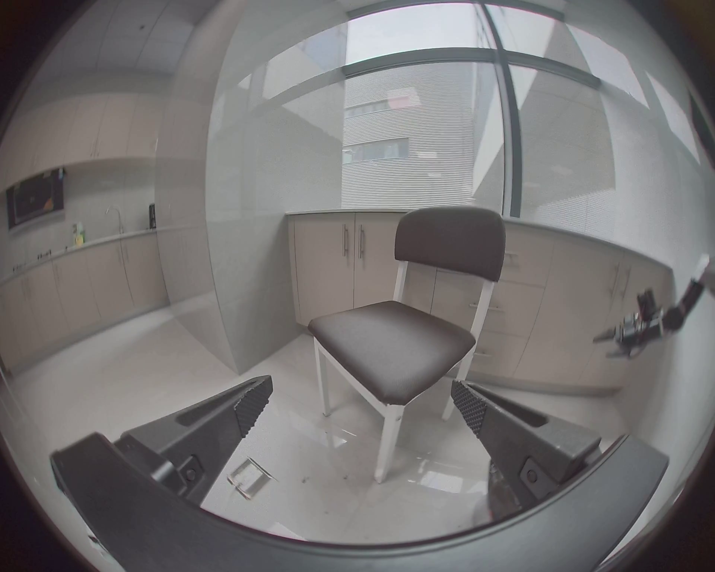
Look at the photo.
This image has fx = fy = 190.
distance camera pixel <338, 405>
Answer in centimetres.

Pixel <338, 405> sits 74.7 cm from the camera.

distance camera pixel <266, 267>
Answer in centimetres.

Pixel <266, 267> sits 93.6 cm from the camera.

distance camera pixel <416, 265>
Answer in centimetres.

Pixel <416, 265> sits 78.0 cm from the camera.

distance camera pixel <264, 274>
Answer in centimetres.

Pixel <264, 274> sits 93.4 cm from the camera.

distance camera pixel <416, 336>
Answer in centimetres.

Pixel <416, 336> sits 49.5 cm from the camera.

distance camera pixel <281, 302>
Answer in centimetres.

Pixel <281, 302> sits 107.2 cm from the camera.

